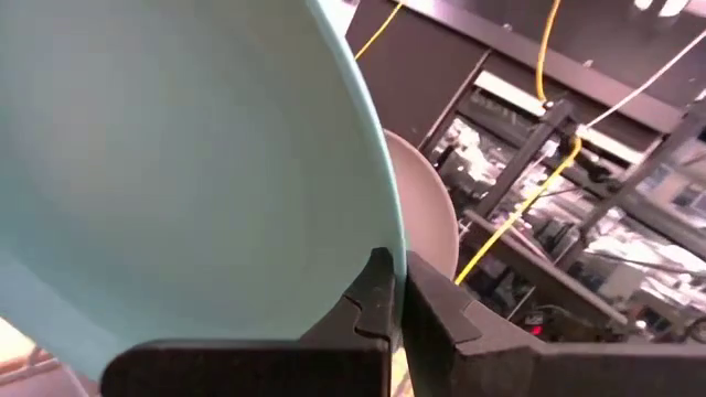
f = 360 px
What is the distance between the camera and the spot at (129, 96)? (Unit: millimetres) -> The camera is 130 mm from the spot at (129, 96).
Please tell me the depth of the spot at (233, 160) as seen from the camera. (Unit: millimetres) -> Looks like 134 mm.
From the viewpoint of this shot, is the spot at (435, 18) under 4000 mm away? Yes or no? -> yes
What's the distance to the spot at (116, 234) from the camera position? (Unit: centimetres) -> The spot at (116, 234) sits about 16.2 cm away.
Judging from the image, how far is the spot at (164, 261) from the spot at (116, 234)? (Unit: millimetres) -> They're about 25 mm apart.
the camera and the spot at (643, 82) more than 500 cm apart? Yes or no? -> no
